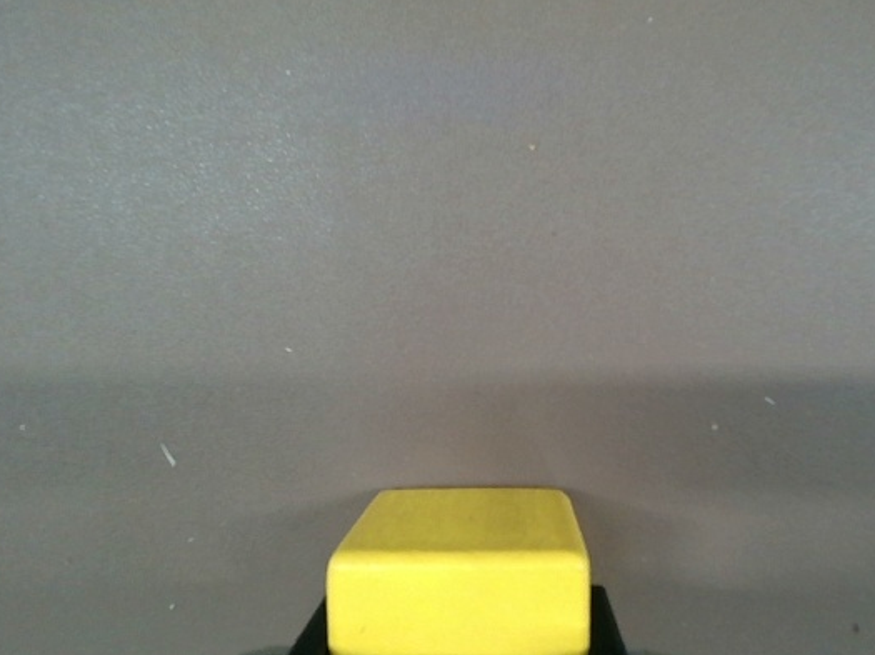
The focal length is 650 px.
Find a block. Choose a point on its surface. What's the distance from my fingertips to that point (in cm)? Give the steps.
Where the fingertips would meet: pixel (473, 620), depth: about 16.4 cm
Block: pixel (457, 587), depth: about 12.1 cm
Forward = object depth - fingertip depth = 12.1 - 16.4 = -4.3 cm
Right of the fingertips: about 0.0 cm
Down from the fingertips: about -2.2 cm
Straight-line distance = sqrt(forward^2 + right^2 + down^2) = sqrt((-4.3)^2 + 0.0^2 + (-2.2)^2) = 4.8 cm
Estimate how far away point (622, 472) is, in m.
0.17
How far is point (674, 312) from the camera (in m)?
0.16
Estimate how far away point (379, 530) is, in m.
0.14
